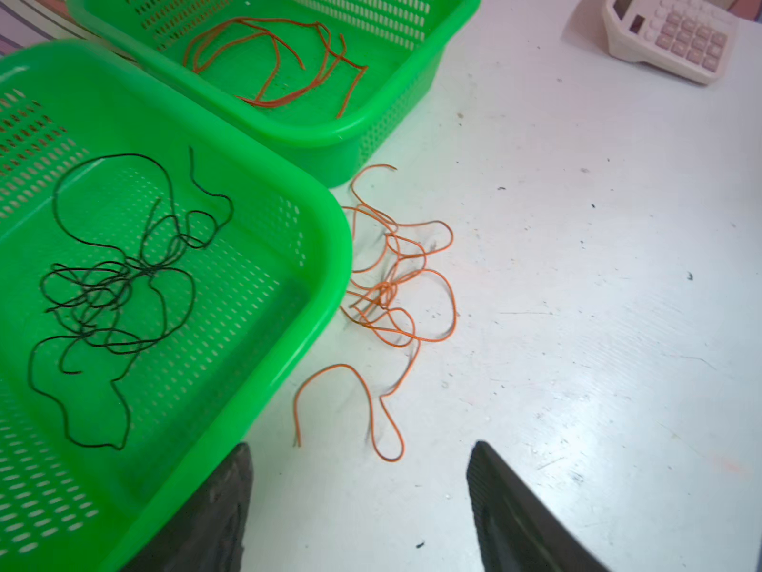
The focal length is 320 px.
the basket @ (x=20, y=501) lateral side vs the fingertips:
Left
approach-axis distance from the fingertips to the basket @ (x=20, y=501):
5.6 centimeters
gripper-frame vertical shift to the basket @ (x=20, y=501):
Down 10.8 centimeters
